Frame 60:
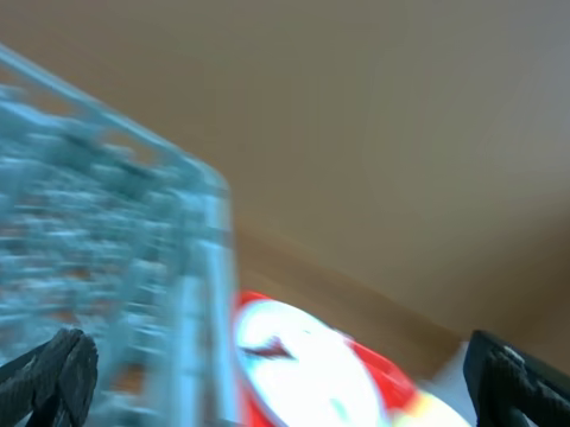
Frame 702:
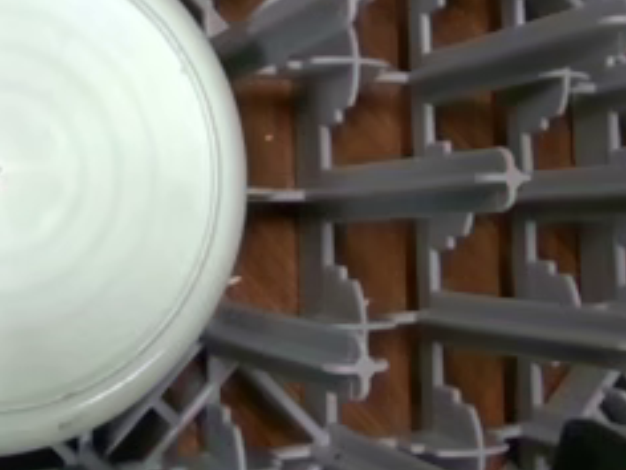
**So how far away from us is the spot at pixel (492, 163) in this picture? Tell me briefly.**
0.196 m from the camera.

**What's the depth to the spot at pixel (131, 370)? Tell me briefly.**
0.151 m.

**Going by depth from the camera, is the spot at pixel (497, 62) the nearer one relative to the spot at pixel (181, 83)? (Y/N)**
N

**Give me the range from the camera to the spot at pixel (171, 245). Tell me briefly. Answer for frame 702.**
Roughly 0.153 m.

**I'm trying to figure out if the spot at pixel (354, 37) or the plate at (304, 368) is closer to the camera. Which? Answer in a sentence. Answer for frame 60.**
The plate at (304, 368) is closer to the camera.

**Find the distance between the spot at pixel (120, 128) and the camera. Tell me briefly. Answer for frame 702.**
0.149 m, roughly.

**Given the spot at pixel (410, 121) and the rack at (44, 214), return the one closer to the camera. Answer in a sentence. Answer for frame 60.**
The rack at (44, 214) is nearer.

